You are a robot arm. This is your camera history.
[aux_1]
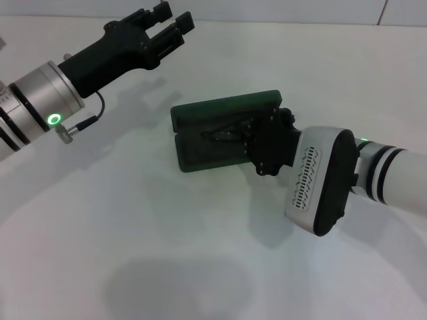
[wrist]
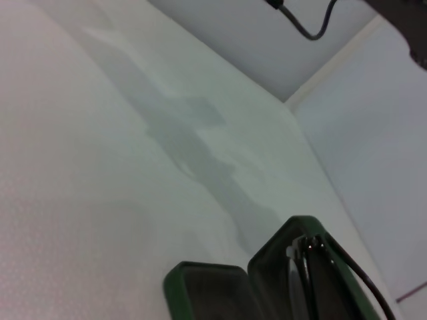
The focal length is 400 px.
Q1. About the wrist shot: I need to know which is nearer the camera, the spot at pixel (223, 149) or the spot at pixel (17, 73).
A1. spot at pixel (17, 73)

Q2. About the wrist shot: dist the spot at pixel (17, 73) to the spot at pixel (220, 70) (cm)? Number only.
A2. 35.6

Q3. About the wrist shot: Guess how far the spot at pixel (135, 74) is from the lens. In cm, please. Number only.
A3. 38.1

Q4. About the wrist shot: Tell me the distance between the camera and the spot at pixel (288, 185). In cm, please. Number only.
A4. 48.6

